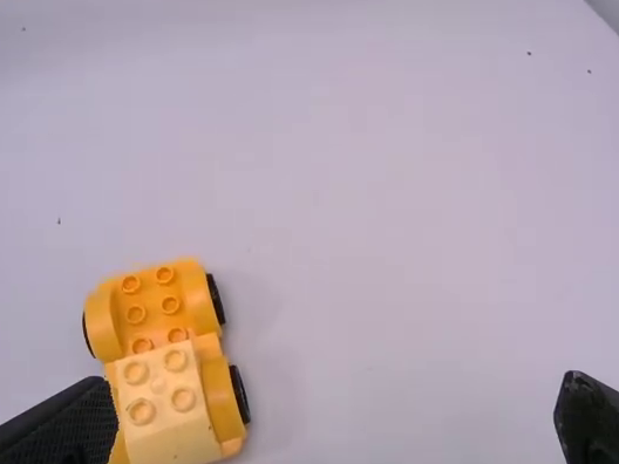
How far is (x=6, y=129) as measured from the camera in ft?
0.960

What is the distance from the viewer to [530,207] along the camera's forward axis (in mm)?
281

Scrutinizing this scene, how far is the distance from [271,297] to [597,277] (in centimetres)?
18.9

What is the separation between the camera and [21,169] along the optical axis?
27.9cm

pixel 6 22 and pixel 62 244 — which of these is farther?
pixel 6 22

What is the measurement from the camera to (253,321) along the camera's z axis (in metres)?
0.240

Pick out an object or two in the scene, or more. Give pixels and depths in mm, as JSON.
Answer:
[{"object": "pale yellow studded block", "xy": [164, 407], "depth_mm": 180}]

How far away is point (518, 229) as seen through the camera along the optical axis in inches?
10.74

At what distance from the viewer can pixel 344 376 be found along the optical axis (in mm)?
228

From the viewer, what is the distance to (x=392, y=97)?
12.60 inches

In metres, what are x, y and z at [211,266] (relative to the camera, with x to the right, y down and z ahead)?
(-0.053, 0.019, 0.254)

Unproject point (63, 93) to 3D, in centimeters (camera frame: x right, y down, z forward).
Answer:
(-16.2, -9.2, 30.9)

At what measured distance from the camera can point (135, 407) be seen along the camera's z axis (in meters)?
0.179

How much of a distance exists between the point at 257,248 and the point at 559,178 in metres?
0.201

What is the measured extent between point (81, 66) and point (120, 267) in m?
0.160

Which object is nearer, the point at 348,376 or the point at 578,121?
the point at 348,376

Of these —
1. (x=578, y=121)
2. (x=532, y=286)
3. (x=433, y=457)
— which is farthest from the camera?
(x=578, y=121)

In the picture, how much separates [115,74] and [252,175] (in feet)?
0.417
